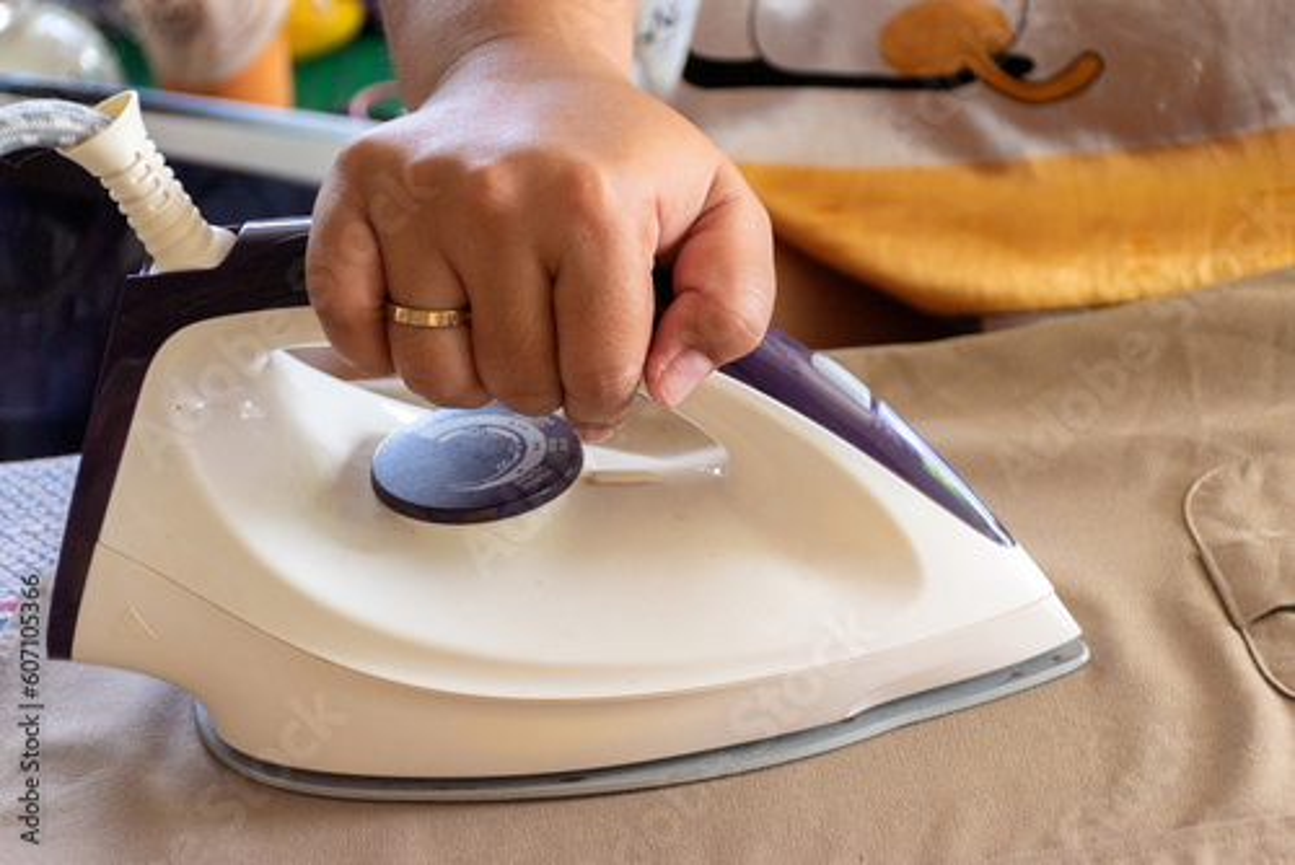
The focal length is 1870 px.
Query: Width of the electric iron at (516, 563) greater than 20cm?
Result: nope
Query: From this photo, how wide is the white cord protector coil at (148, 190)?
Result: about 1.5cm
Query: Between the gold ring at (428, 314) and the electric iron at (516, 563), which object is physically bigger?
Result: the electric iron
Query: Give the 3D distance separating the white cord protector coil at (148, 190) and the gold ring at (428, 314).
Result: about 7.8cm
